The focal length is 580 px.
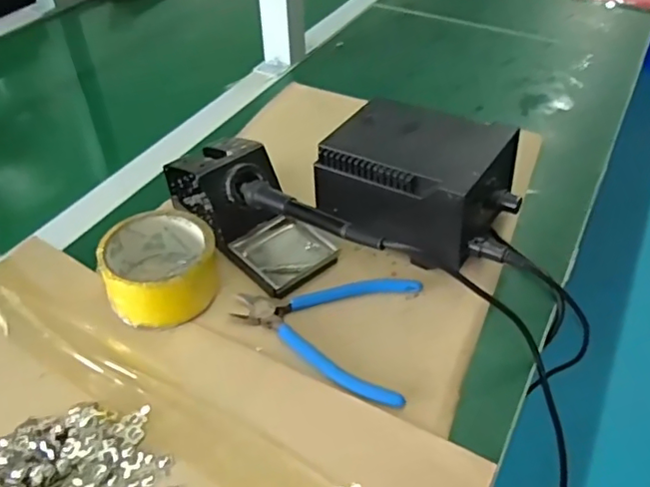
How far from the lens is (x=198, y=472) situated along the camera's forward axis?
36.4 cm

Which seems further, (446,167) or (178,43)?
(178,43)

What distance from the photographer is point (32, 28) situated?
93.0cm

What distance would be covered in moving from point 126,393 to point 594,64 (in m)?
0.71

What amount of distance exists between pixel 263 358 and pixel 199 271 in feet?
0.27

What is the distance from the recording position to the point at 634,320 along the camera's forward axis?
142.3cm

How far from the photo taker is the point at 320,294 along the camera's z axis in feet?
1.53

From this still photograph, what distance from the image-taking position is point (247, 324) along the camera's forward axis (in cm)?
44.6

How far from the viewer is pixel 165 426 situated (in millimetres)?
387

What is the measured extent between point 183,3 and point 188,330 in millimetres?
887

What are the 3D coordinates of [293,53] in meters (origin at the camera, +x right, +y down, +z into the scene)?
(-0.042, -0.248, 0.761)

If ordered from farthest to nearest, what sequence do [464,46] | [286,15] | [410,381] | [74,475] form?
[464,46] → [286,15] → [410,381] → [74,475]

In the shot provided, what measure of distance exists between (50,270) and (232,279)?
147mm

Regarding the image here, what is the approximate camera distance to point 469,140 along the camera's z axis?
48.3 cm

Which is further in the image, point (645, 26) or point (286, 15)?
point (645, 26)

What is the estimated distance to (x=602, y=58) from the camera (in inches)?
30.94

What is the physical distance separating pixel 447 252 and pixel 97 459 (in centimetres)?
29.4

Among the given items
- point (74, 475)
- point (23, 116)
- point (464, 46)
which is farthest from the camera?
point (23, 116)

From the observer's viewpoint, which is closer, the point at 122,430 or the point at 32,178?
the point at 122,430

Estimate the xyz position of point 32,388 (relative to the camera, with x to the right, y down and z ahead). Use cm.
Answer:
(-20.9, 10.4, 41.7)

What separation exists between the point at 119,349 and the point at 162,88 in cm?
86.4

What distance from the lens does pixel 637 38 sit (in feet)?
2.72

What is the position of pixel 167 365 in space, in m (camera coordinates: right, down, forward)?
(-0.115, 0.089, 0.424)
